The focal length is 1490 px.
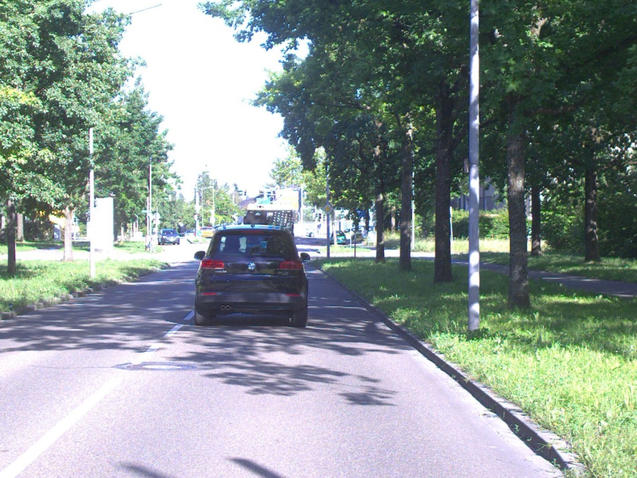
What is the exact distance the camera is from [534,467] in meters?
10.2

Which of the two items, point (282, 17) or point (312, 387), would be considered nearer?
point (312, 387)

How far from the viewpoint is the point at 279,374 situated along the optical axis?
1678 cm

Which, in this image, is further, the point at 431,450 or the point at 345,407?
the point at 345,407

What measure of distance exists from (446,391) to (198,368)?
11.6 ft

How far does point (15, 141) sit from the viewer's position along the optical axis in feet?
118

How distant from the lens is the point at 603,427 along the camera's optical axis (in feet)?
35.9

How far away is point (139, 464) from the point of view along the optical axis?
33.3 ft

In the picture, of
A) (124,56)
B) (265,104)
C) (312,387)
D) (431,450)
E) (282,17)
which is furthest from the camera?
(265,104)

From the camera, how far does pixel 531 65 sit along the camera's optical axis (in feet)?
73.0

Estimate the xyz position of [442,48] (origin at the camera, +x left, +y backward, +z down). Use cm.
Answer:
(-218, -2624, -331)

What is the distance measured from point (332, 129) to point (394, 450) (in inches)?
1651

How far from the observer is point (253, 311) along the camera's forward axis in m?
23.2

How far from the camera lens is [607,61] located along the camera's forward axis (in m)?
24.9

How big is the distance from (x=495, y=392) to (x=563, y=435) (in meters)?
3.34

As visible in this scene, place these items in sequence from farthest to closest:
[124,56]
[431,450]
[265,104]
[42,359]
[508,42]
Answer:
[265,104], [124,56], [508,42], [42,359], [431,450]

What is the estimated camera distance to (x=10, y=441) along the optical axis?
11.1 meters

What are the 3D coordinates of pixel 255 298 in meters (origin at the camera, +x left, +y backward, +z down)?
(0.97, -22.87, 0.91)

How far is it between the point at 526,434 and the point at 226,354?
8.15 m

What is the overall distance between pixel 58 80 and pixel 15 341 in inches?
713

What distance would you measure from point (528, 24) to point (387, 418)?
418 inches

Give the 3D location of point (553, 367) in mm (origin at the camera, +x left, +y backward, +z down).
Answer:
(-2517, -15981, 1367)

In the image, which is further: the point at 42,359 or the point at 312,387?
the point at 42,359
